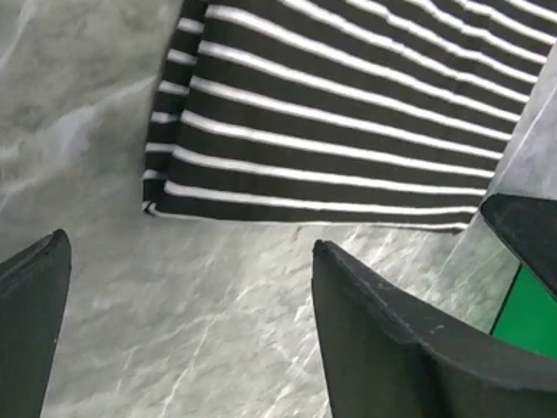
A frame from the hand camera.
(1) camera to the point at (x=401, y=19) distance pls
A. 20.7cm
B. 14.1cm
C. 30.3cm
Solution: A
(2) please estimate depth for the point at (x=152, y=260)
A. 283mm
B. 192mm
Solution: B
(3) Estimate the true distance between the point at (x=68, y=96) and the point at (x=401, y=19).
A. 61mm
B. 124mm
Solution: B
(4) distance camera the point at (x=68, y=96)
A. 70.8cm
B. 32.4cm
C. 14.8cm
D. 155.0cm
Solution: C
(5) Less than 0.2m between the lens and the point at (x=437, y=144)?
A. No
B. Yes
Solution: A
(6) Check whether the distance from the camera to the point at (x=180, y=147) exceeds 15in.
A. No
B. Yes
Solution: A
